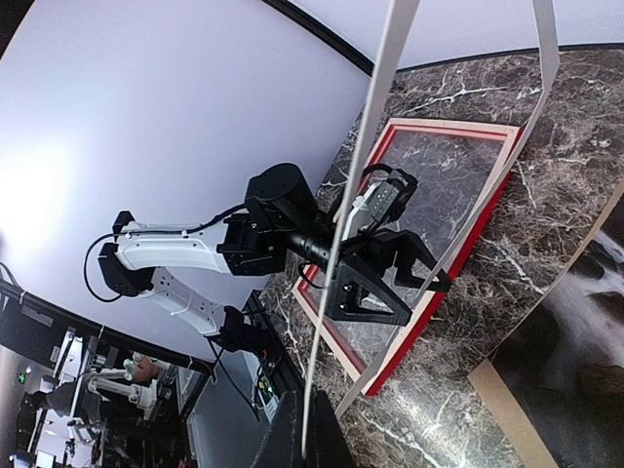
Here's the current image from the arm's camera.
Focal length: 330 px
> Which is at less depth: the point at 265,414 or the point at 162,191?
The point at 265,414.
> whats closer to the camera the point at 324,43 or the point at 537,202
The point at 537,202.
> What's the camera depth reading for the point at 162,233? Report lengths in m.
0.444 meters.
